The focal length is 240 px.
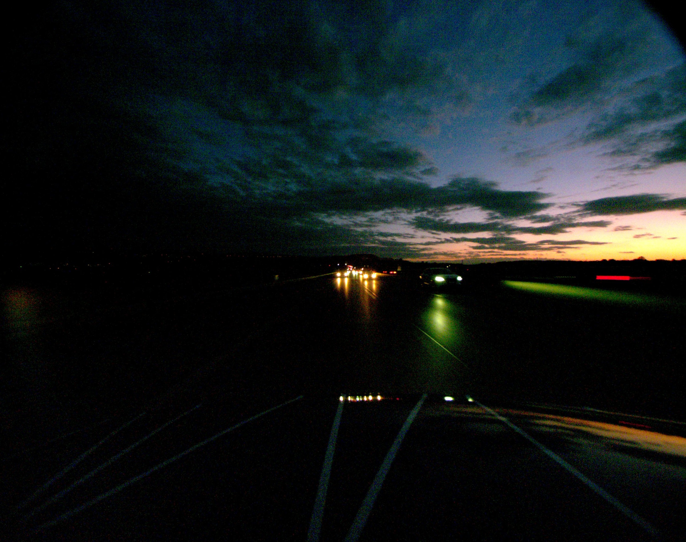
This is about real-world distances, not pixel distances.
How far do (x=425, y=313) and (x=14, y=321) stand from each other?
1166 cm

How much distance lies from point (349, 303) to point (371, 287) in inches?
424

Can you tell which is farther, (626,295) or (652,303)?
(626,295)

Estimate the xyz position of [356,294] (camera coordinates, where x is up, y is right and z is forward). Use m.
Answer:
(-1.45, 0.85, 17.19)

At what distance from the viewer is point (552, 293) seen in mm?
11100

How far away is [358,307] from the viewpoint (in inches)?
430

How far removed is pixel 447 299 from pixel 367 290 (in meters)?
8.15

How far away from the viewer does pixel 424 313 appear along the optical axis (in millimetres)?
8912

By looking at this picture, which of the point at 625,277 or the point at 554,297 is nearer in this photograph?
the point at 554,297

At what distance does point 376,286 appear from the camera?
24859mm

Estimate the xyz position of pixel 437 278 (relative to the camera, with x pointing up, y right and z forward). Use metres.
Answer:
(-0.37, 7.42, 19.20)

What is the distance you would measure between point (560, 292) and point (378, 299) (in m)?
8.22

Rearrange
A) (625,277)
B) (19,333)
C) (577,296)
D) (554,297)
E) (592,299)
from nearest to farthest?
(19,333) < (592,299) < (577,296) < (554,297) < (625,277)

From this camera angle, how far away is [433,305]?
35.5 ft

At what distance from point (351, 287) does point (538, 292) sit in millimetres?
14640

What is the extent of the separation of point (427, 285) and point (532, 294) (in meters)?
7.59

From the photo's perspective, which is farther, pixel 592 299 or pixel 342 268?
pixel 342 268

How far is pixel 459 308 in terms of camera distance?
9858 millimetres

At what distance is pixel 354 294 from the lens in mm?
16724

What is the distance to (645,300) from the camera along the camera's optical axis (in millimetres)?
7667

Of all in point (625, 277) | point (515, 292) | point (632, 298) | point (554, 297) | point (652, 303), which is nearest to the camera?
point (652, 303)

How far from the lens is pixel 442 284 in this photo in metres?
19.1

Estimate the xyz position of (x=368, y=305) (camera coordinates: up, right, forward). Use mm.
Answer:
(-1501, 1153, 11516)
